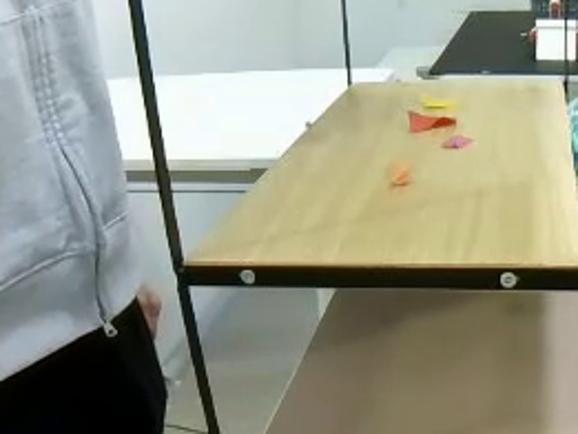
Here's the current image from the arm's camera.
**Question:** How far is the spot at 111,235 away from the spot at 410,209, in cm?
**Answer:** around 33.6 centimetres

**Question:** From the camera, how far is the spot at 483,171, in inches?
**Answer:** around 18.7 inches

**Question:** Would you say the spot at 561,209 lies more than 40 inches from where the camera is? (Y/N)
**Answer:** N

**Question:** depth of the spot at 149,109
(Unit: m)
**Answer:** around 0.385 metres

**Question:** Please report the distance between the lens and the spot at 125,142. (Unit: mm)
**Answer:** around 1321 millimetres

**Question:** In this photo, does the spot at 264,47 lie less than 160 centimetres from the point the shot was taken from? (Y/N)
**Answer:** N

